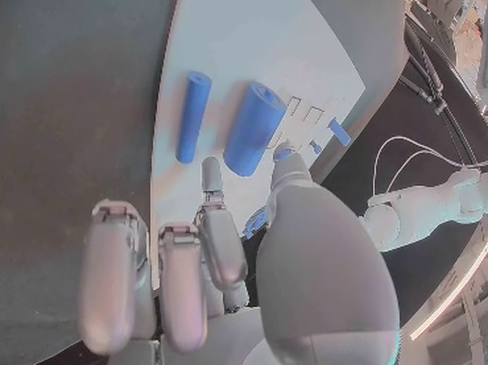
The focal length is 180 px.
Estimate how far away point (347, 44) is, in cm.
16.7
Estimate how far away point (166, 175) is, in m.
0.138
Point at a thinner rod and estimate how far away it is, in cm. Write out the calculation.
Position in the image: (194, 115)
Edge pixels: (184, 162), (201, 73)
Size in the image = √((201 − 184)² + (162 − 73)²) = 91 px
Physical size ≈ 5.0 cm
Distance from the camera = focal length × physical size / size in the image = 180 × 5.0 / 91 = 9.9 cm
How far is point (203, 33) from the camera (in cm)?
7.9
